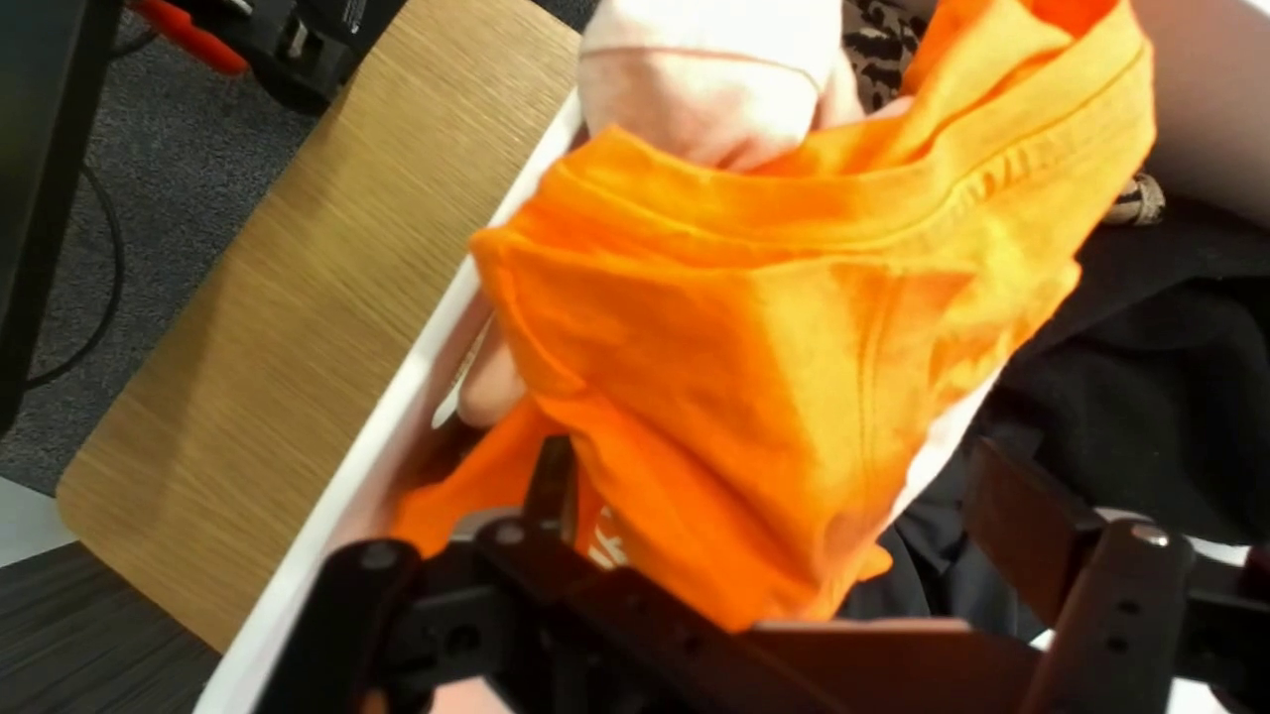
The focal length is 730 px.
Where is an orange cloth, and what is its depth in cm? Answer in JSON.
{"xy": [756, 318], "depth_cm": 11.6}
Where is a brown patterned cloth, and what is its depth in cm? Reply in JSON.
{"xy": [884, 31], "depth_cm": 21.9}
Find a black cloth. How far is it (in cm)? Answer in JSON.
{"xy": [1126, 403], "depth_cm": 25.6}
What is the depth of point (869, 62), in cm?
21.5
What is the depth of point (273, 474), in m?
0.32
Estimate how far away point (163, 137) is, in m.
1.00
